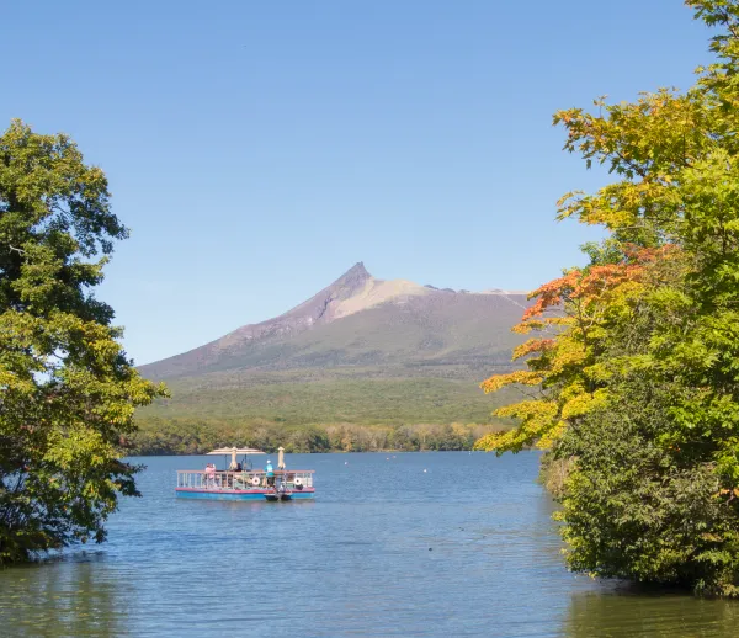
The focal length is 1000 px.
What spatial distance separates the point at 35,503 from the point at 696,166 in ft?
78.9

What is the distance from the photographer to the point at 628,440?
2220 centimetres

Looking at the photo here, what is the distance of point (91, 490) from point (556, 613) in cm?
1410

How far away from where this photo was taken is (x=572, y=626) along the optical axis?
21.5 meters

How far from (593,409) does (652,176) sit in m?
7.57

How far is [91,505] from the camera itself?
1246 inches

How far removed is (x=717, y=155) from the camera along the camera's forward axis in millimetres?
16266

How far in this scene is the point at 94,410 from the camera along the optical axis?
1185 inches

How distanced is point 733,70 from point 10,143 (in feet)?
70.0

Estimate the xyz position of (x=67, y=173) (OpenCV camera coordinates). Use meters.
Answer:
(-9.41, -4.54, 31.20)

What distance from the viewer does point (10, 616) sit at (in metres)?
23.4

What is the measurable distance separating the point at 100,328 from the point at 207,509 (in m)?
40.7

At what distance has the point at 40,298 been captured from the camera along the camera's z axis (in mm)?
29453

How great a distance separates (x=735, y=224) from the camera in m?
15.8

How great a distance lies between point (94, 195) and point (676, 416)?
20738mm

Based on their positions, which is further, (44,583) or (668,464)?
(44,583)

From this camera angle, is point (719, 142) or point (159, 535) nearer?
point (719, 142)

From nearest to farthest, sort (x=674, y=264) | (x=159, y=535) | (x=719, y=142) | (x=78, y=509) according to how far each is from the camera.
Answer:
(x=719, y=142), (x=674, y=264), (x=78, y=509), (x=159, y=535)

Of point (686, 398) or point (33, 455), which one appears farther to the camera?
point (33, 455)

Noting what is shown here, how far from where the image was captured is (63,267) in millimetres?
31656

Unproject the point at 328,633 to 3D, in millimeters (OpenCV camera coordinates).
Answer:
(-903, 6884, 21938)

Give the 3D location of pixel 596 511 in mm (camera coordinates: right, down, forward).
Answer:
(5173, 4388, 22828)

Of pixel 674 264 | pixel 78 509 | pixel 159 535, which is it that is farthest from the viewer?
pixel 159 535
